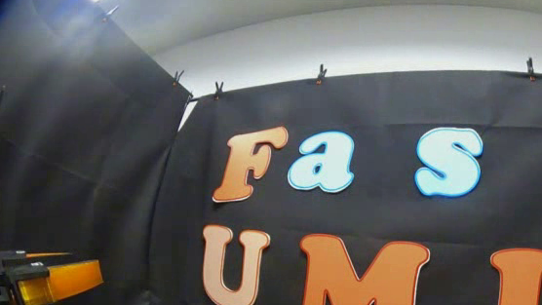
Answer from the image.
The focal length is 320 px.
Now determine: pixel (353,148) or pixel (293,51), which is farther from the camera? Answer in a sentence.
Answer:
I'd go with pixel (293,51).
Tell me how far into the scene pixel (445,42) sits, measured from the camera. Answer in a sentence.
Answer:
Pixel (445,42) sits about 2.03 m away.
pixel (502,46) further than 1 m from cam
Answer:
yes
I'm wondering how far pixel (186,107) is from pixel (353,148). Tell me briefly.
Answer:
About 1.06 m.
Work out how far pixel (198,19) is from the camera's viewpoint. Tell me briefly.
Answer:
About 3.06 m from the camera.
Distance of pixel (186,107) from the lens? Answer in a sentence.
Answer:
It's roughly 1.66 m from the lens.
